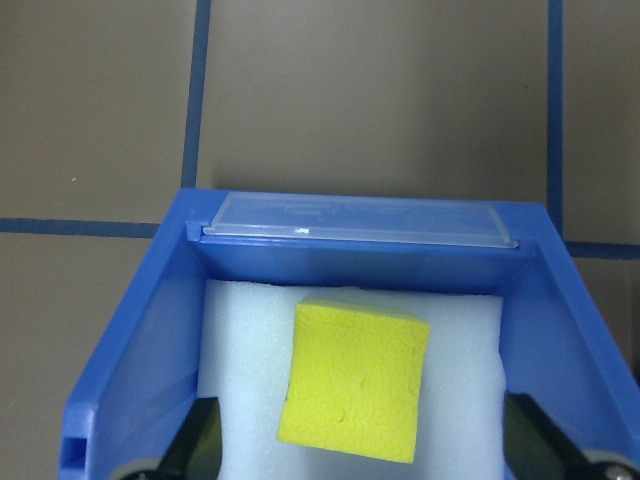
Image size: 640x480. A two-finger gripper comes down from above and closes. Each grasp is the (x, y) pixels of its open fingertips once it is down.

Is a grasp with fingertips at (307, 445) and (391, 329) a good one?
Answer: No

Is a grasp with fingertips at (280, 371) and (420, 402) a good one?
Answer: Yes

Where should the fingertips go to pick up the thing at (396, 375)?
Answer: [[272, 356], [433, 382]]

